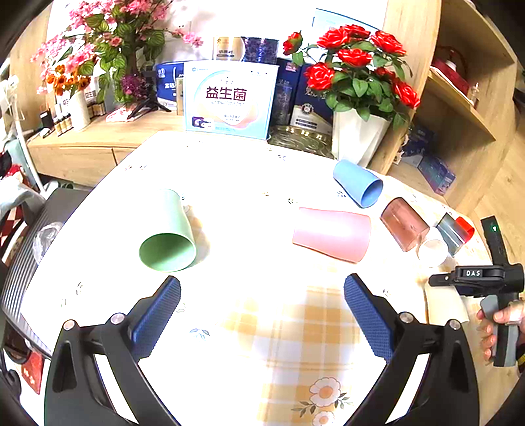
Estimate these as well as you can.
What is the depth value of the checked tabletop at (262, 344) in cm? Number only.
19.1

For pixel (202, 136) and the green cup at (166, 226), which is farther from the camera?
pixel (202, 136)

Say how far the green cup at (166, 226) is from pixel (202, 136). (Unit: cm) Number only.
38.4

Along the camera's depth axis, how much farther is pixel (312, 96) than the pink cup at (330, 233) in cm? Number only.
36.1

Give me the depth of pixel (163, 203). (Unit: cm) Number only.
23.5

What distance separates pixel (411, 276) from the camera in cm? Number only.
27.5

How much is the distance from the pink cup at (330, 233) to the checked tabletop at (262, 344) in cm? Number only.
16.0

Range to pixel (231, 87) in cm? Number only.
47.5

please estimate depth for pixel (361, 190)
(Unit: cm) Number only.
34.9

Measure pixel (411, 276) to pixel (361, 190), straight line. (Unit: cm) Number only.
19.0

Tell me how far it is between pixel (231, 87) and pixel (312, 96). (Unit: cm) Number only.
30.6

